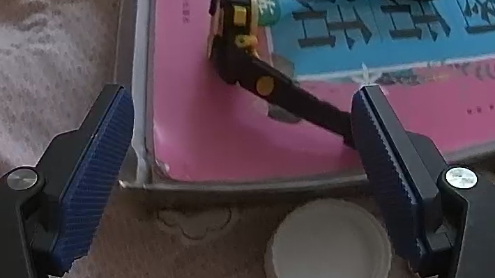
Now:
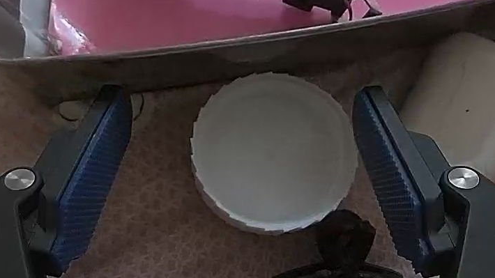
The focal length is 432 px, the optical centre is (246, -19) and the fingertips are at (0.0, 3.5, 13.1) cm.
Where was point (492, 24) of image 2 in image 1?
out of view
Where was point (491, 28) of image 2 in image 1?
out of view
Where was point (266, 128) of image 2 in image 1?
[325, 240]
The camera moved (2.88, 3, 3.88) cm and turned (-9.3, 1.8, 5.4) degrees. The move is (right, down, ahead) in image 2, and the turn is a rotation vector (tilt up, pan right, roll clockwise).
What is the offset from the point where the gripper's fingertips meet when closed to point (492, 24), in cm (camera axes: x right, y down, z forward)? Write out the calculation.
In image 1: out of view, so can't triangulate
Depth by eye: about 14.1 cm
Right of the camera: about 9.1 cm
Down from the camera: about 1.6 cm
From the fingertips = (right, down, depth) - fingertips = (9.1, 1.6, 14.1) - (0.0, 3.5, 13.1) = (9.1, -1.9, 1.0) cm
Would the fingertips close on that exact spot? no
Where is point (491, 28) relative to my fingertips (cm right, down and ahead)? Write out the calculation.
In image 1: out of view, so can't triangulate
Depth by eye: about 14.5 cm
Right of the camera: about 9.3 cm
Down from the camera: about 1.8 cm
From the fingertips = (right, down, depth) - fingertips = (9.3, 1.8, 14.5) - (0.0, 3.5, 13.1) = (9.3, -1.7, 1.4) cm
Would the fingertips close on that exact spot? no
